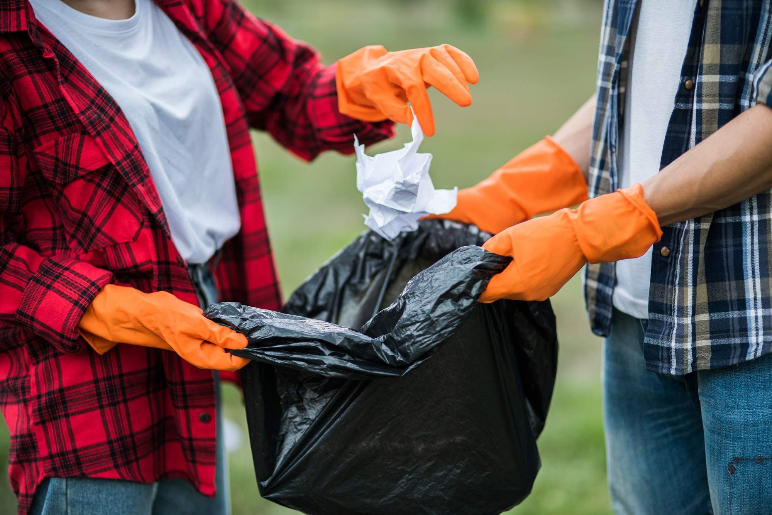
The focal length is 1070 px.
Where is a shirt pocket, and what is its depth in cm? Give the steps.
Location: (88, 193)
Endpoints: (54, 140), (119, 242)
Size in the image = sqrt((119 - 54)**2 + (242 - 140)**2) = 121 px
Real size ~ 13.8 cm
Distance from the camera = focal length * real size / size in the image = 1070 * 13.8 / 121 = 122.0 cm
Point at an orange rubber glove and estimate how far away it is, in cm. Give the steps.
Location: (571, 244)
Endpoints: (480, 297), (651, 210)
Size in the image = sqrt((651 - 480)**2 + (297 - 210)**2) = 192 px
Real size ~ 20.4 cm
Distance from the camera = focal length * real size / size in the image = 1070 * 20.4 / 192 = 113.7 cm
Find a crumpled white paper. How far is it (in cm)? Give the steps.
Location: (400, 187)
Endpoints: (355, 135), (413, 229)
Size in the image = sqrt((413 - 355)**2 + (229 - 135)**2) = 110 px
Real size ~ 13.1 cm
Distance from the camera = focal length * real size / size in the image = 1070 * 13.1 / 110 = 127.4 cm
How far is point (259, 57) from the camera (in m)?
1.427
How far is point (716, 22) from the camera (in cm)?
111.2
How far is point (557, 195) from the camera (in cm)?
138.2
